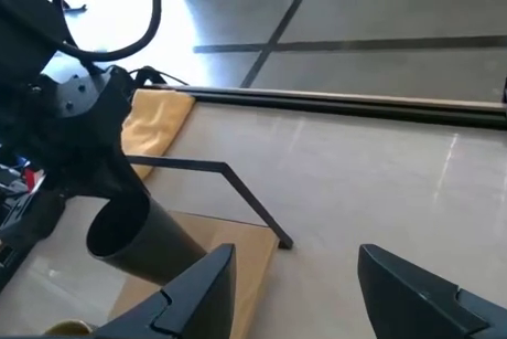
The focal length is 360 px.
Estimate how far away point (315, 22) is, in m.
2.26
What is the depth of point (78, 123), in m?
0.27
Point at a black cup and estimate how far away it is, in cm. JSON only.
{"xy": [138, 241], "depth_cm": 32.3}
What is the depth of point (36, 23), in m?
0.23
